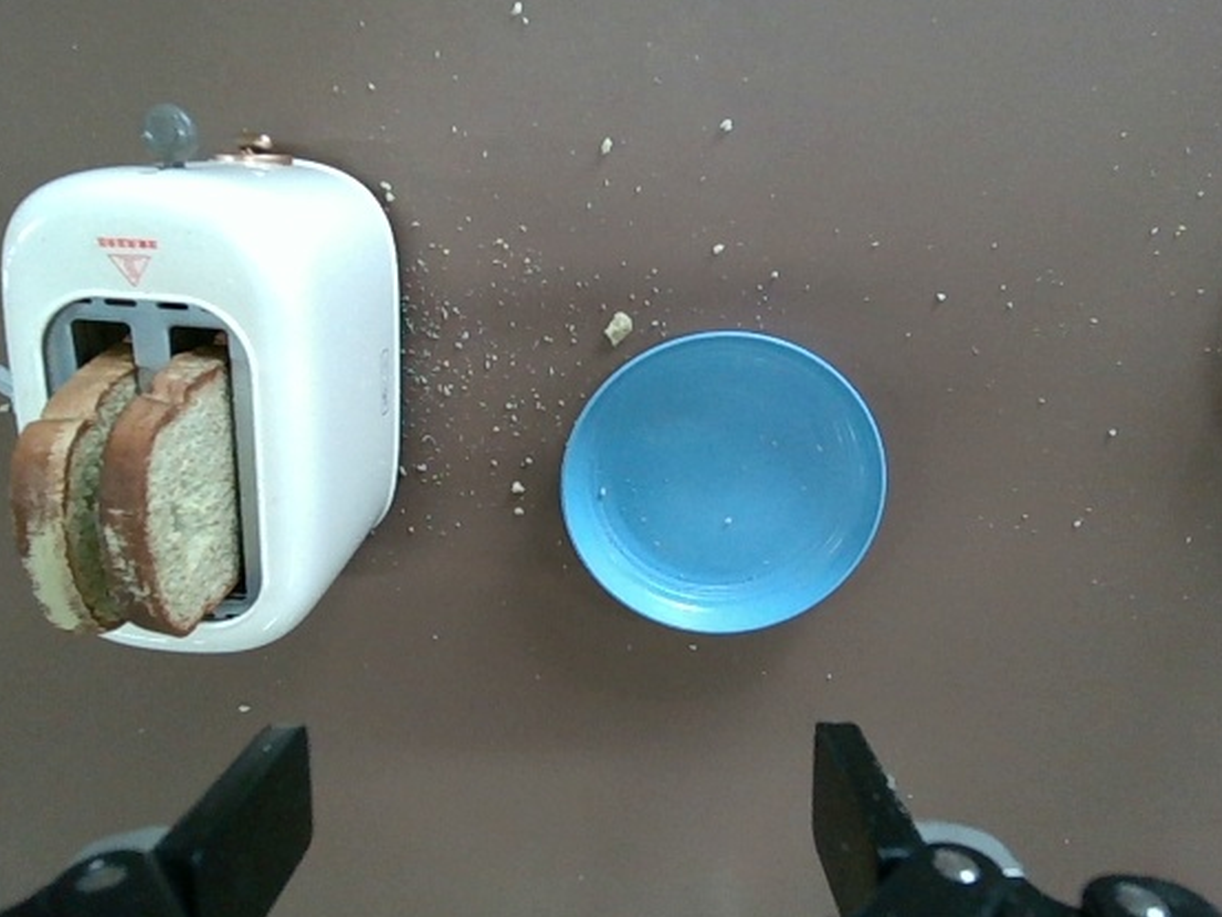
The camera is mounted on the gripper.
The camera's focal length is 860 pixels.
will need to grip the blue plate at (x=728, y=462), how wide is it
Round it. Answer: 19 centimetres
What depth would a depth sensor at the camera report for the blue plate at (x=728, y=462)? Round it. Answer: 53 centimetres
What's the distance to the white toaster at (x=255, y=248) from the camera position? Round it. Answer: 34 centimetres
